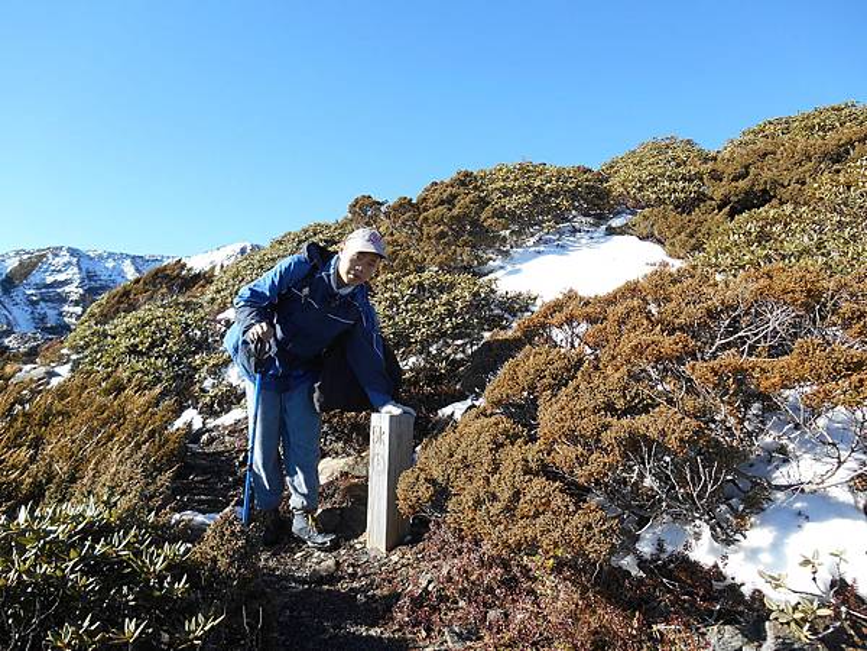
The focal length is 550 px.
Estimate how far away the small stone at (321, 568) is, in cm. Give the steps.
Edges: (309, 579), (338, 563)
Physical span ≈ 22.2 cm
Span in the image = sqrt((338 - 309)^2 + (579 - 563)^2) = 33 px
Distance from the camera = focal length * physical span / span in the image = 550 * 22.2 / 33 = 370.0 cm
